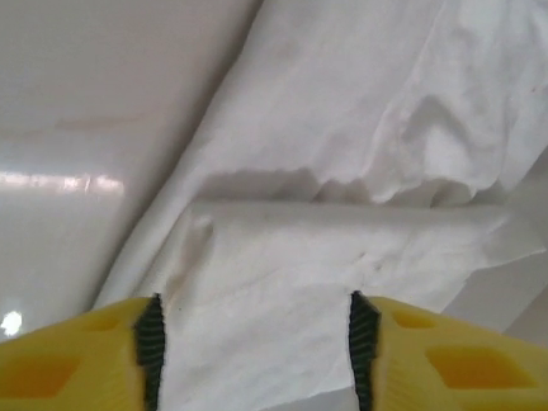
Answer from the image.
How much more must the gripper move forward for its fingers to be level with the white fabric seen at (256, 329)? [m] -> 0.119 m
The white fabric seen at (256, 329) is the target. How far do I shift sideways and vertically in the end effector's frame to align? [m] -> 0.002 m to the right, then 0.130 m down
